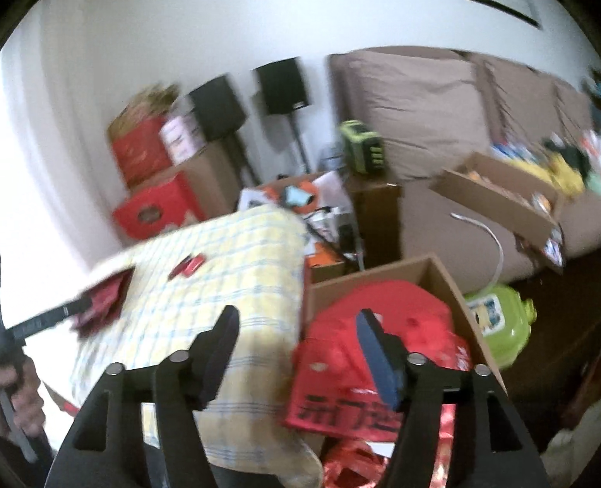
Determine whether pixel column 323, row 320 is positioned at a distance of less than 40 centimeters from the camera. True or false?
true
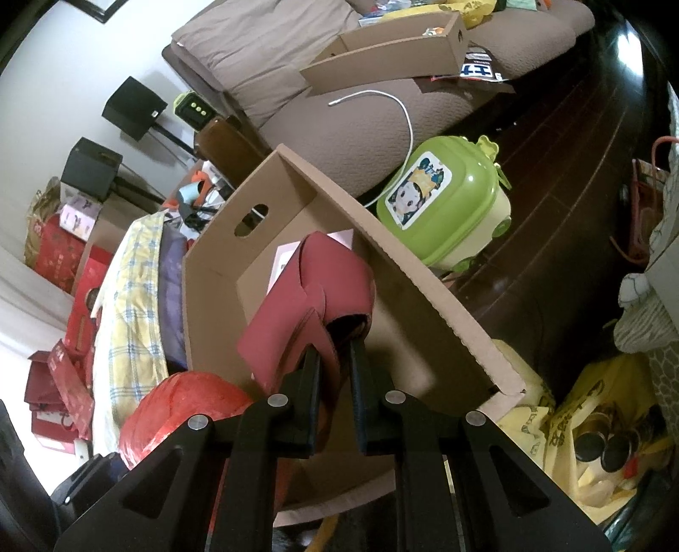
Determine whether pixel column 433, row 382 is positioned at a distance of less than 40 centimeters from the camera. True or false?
true
